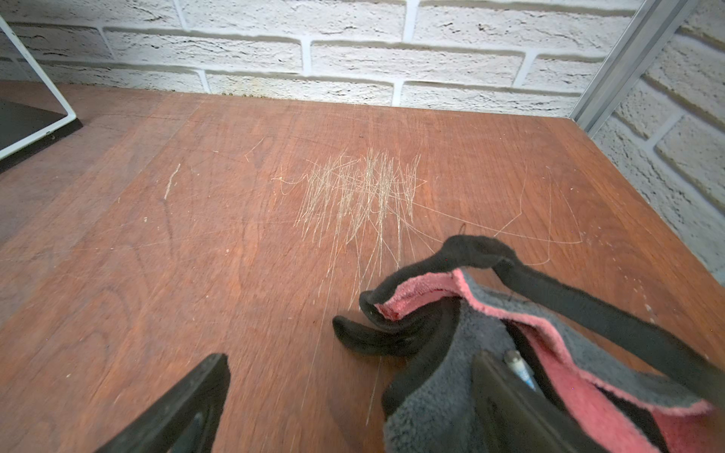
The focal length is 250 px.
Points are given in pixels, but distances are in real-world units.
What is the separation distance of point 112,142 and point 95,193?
0.299 ft

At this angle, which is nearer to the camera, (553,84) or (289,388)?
(289,388)

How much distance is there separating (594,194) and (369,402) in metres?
0.281

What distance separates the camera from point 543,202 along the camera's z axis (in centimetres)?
24.4

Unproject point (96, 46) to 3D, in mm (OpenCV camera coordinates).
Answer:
(-386, -250, 383)

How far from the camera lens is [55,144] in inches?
11.93

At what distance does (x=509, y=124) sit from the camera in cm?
33.3

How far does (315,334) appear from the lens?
0.167 m

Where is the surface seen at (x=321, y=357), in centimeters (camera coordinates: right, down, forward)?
(-1.9, 7.8, 15.8)

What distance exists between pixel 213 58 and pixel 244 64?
1.83 inches

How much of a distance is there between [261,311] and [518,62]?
16.68 inches

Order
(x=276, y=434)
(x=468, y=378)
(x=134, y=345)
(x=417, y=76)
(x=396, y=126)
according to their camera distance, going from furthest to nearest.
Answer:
(x=417, y=76) > (x=396, y=126) > (x=134, y=345) > (x=276, y=434) > (x=468, y=378)

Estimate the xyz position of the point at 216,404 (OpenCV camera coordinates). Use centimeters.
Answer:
(-4.5, 5.7, 8.5)

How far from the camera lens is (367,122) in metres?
0.334

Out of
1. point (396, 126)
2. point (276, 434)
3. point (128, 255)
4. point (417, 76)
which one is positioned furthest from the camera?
point (417, 76)

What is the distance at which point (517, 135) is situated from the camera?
31.8cm

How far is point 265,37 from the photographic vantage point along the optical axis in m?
0.356

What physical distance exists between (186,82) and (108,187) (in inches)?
9.26

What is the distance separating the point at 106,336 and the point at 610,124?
576 mm

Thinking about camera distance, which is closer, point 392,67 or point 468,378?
point 468,378

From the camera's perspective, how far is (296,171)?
270mm

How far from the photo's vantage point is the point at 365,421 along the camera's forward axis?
0.455 ft
